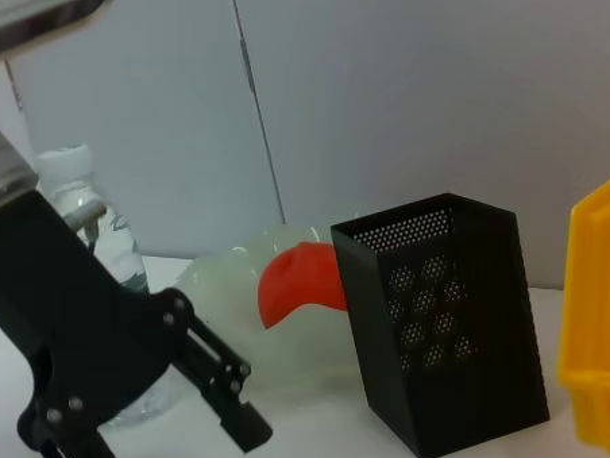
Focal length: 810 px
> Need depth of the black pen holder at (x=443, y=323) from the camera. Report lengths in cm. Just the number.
39.3
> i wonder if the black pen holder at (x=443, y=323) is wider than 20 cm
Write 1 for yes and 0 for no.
0
